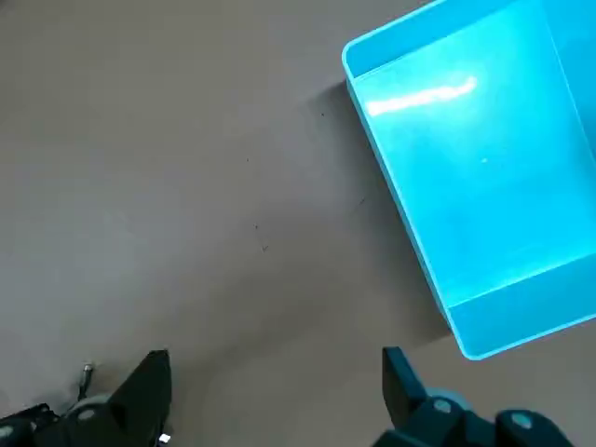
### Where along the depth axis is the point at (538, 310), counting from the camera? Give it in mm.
368 millimetres.

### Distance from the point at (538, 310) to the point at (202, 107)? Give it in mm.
431 millimetres.

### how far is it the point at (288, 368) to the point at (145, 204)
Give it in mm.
277 millimetres.

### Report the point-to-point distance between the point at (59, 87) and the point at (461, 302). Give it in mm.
557 millimetres.

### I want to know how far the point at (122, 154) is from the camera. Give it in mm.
442 millimetres.

